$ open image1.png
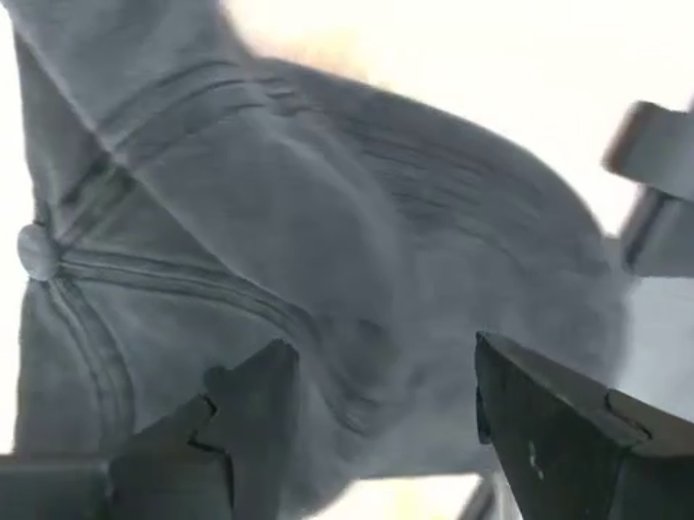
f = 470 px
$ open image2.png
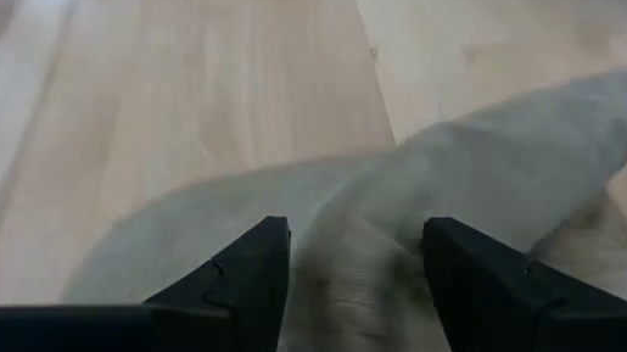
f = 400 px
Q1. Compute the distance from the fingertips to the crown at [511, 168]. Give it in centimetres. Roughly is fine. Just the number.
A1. 8

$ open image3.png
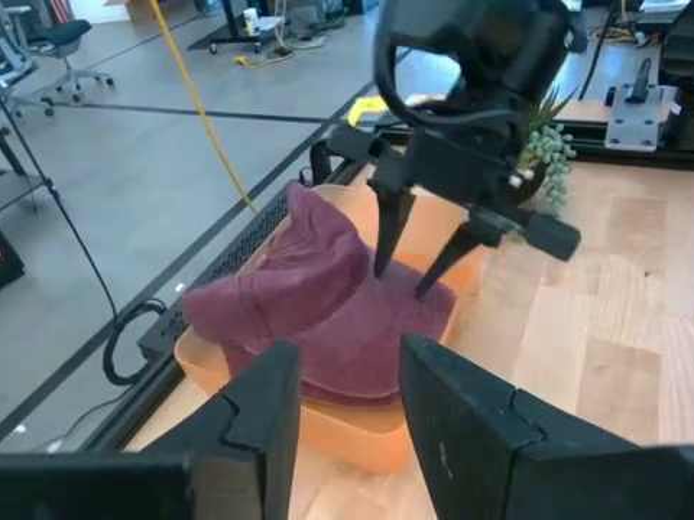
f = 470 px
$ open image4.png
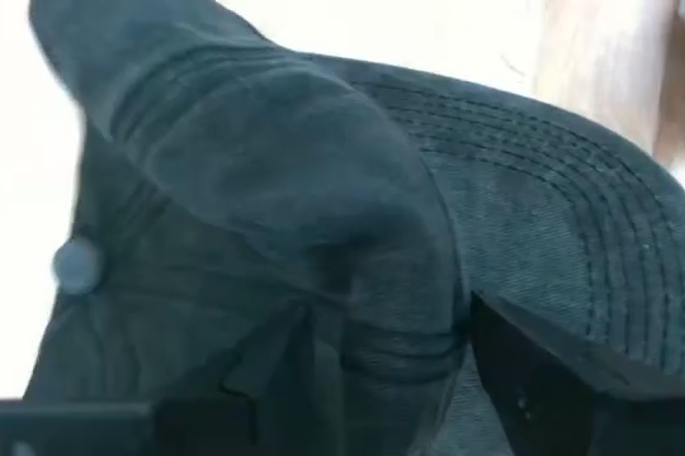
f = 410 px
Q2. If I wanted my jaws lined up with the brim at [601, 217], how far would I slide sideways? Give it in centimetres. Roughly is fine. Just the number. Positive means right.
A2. +6

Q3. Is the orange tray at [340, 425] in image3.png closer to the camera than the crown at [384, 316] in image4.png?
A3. No.

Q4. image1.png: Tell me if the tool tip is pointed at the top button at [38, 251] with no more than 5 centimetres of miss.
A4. No.

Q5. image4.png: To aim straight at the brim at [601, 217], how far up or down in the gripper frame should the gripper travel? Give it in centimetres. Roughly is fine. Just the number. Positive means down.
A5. -2

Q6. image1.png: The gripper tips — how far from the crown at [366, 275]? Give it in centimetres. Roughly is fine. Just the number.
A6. 5

